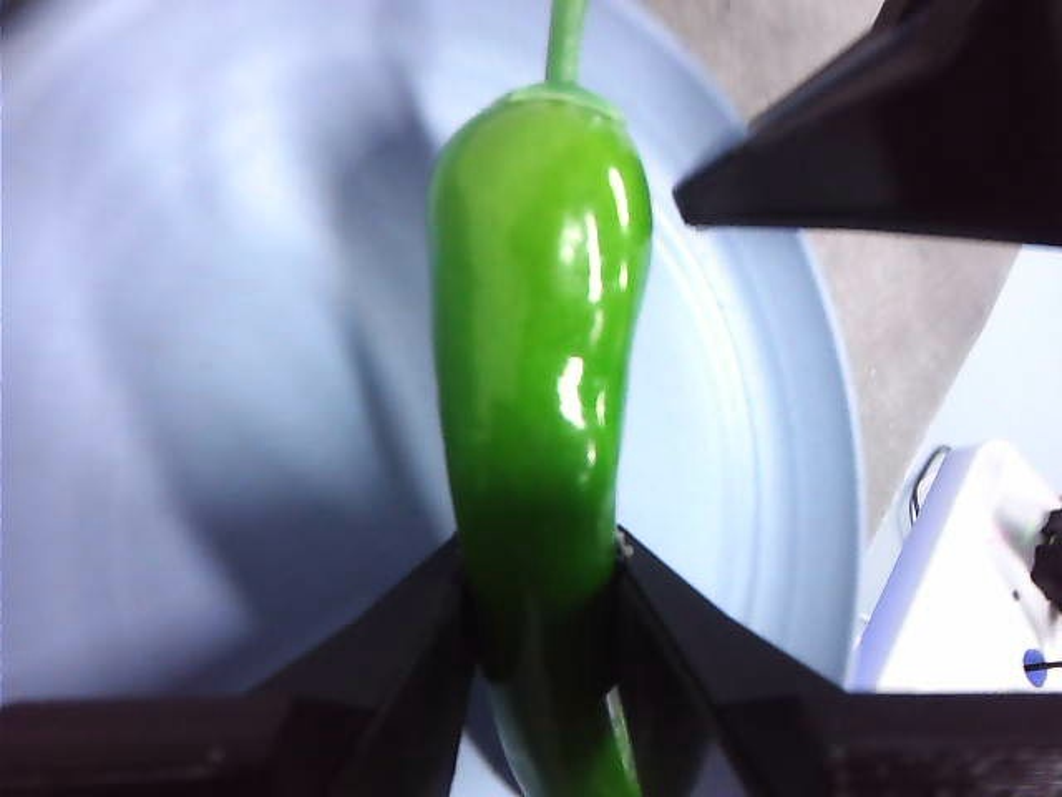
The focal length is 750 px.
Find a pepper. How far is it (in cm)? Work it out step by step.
Pixel: (540, 367)
Endpoints: (440, 398), (624, 398)
Apparent span = 624 - 440 = 184 px
True span ≈ 2.5 cm
Distance = focal length · true span / apparent span = 750 · 2.5 / 184 = 10.2 cm
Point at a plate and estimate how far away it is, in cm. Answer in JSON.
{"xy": [201, 367], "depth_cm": 13.9}
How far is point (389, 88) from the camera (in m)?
0.158
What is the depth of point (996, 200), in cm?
11.8
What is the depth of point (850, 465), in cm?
21.7
